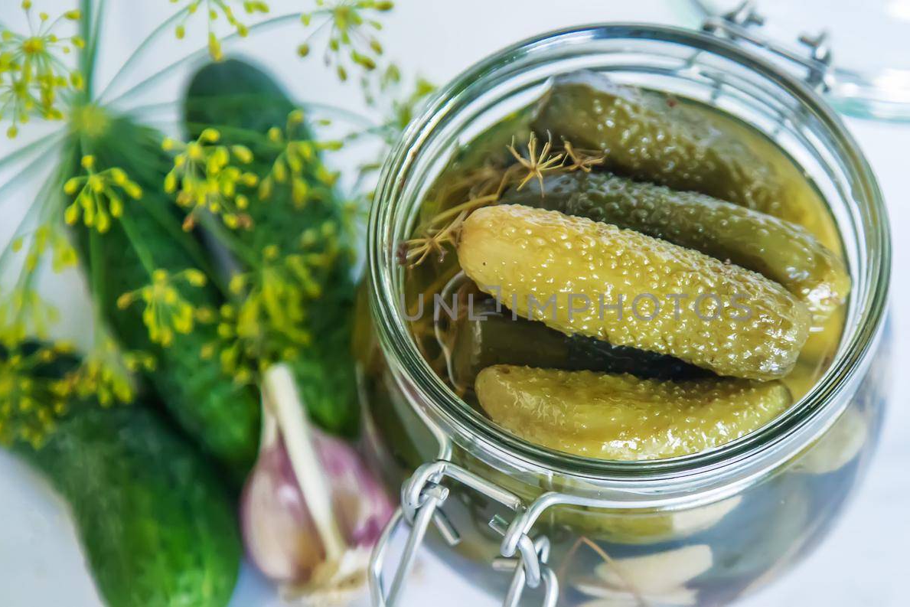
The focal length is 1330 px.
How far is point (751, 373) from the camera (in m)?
0.256
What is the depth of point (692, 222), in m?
0.268
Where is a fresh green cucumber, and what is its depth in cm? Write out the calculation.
Location: (281, 229)
Edge pixels: (226, 60), (354, 431)
Span in the image = sqrt((354 - 226)^2 + (431 - 60)^2) = 392 px
Physical span: about 10.5 cm
Distance = focal length * physical span / span in the image = 1330 * 10.5 / 392 = 35.6 cm
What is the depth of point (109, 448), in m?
0.344
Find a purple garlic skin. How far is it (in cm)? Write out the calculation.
Location: (291, 513)
Edge pixels: (246, 543), (375, 475)
Span in the image = sqrt((375 - 246)^2 + (543 - 475)^2) = 146 px
Physical span: about 3.8 cm
Distance = focal length * physical span / span in the image = 1330 * 3.8 / 146 = 34.6 cm
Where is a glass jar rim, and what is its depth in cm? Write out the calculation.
Location: (632, 471)
Edge pixels: (368, 233), (885, 317)
Span in the image = sqrt((885 - 368)^2 + (317 - 233)^2) = 524 px
Physical span: about 10.3 cm
Distance = focal length * physical span / span in the image = 1330 * 10.3 / 524 = 26.1 cm
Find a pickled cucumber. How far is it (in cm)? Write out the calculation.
Location: (632, 290)
Edge pixels: (461, 236), (803, 341)
Span in the image = sqrt((803 - 461)^2 + (341 - 236)^2) = 358 px
Physical span: about 6.8 cm
Distance = focal length * physical span / span in the image = 1330 * 6.8 / 358 = 25.3 cm
